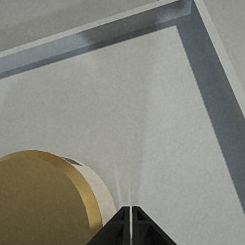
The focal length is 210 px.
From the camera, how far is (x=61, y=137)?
0.147m

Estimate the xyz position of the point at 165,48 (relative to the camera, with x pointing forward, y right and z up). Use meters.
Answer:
(0.147, 0.031, 0.052)

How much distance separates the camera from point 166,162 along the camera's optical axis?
4.96 inches

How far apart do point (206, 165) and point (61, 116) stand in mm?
99

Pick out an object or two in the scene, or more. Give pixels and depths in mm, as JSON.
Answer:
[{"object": "can", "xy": [19, 227], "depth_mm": 99}, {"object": "tray", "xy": [140, 138], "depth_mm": 133}]

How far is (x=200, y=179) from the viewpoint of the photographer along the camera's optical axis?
0.119m

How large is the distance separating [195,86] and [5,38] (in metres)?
0.172

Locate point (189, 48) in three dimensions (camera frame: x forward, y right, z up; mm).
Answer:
(143, 47, 51)

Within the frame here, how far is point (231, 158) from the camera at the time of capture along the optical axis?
0.118 metres

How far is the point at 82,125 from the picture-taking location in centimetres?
14.6

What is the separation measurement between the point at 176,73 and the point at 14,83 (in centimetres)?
12.6

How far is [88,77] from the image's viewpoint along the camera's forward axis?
0.511 ft

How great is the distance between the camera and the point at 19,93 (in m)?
0.166

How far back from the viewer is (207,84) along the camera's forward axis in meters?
0.133

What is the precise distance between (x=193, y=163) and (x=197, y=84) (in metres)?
0.050
